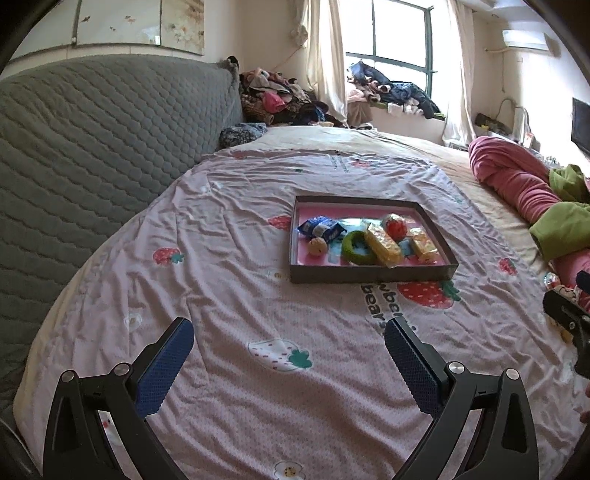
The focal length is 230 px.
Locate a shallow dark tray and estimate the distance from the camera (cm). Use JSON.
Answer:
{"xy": [369, 275], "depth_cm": 34.6}

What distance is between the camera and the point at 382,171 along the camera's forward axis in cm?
72.4

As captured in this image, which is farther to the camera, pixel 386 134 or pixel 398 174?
pixel 386 134

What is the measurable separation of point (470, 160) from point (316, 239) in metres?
0.984

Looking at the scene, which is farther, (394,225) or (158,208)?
(158,208)

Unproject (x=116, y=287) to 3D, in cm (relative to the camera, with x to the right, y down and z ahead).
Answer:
(-31.1, 7.7, 30.5)

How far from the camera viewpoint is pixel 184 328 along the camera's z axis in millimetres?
98

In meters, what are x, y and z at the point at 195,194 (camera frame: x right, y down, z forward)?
(-0.279, -0.131, 0.596)

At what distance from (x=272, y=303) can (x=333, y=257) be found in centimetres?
14.2

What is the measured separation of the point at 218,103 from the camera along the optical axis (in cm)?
112.9

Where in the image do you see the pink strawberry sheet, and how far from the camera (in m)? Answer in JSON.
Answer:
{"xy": [228, 288], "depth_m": 0.335}

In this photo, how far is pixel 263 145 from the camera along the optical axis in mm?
1083

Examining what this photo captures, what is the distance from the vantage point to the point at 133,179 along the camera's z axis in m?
0.564

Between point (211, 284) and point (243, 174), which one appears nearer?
point (211, 284)

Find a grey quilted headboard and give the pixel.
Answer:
[91, 147]

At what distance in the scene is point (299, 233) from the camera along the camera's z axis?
44.9 cm

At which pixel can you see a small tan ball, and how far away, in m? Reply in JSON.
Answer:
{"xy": [316, 247], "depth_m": 0.385}

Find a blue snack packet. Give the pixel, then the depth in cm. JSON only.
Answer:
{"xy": [320, 227], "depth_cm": 42.3}

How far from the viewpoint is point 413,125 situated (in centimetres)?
239.0

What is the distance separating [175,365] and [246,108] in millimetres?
1857

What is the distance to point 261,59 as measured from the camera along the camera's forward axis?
199.2 centimetres

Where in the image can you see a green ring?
[355, 248]

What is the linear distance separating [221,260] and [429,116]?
3.083m
